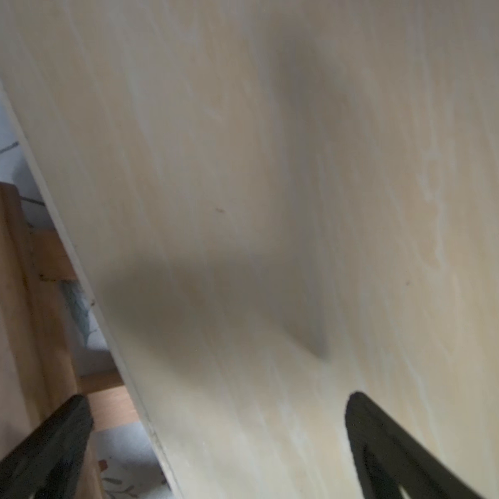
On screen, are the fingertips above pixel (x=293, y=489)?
yes

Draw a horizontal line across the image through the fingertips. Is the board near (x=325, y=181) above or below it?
above

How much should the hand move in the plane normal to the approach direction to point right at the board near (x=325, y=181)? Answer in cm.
right: 4.0 and up: 6.3

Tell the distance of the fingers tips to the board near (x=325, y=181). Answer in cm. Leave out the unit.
8.4

